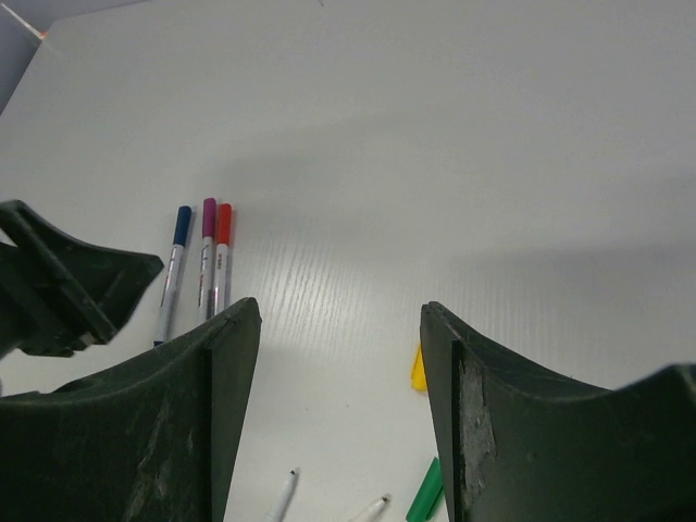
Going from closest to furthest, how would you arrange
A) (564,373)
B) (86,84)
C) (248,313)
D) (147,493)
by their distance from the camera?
(147,493) < (248,313) < (564,373) < (86,84)

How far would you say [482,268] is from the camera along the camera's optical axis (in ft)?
1.034

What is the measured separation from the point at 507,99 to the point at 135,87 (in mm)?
450

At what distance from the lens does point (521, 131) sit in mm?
348

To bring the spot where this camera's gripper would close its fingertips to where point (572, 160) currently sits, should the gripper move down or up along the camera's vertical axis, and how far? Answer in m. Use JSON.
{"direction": "up", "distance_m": 0.092}

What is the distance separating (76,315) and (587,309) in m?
0.324

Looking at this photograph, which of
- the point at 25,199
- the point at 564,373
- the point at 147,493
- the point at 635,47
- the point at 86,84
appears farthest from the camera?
the point at 86,84

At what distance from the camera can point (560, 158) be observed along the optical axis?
0.329m

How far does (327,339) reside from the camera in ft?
1.083

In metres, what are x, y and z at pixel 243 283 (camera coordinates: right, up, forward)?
(-0.099, -0.022, 0.374)

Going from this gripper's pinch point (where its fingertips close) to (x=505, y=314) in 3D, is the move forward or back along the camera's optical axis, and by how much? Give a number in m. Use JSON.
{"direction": "forward", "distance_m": 0.148}

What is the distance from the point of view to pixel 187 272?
1.299 ft

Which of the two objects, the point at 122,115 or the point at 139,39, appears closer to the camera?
the point at 122,115

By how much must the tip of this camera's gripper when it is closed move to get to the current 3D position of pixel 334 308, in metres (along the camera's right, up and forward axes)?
(-0.014, -0.023, 0.189)

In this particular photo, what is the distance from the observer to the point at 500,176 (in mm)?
338

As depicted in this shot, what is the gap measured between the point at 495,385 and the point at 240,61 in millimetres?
511

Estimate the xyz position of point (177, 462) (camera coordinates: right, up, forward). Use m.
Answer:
(-0.035, -0.040, 0.084)

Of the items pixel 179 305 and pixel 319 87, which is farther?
pixel 319 87

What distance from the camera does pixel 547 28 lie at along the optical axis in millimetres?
379

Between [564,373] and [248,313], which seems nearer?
[248,313]

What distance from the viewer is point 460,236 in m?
0.329

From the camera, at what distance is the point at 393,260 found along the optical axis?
339mm

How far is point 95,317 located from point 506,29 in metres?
0.410

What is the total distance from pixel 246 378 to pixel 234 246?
27.2 centimetres

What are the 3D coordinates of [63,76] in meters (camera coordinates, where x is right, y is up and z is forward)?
(-0.415, 0.257, 0.599)

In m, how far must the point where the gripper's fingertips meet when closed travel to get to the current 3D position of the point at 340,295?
0.192

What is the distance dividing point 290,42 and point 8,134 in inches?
16.82
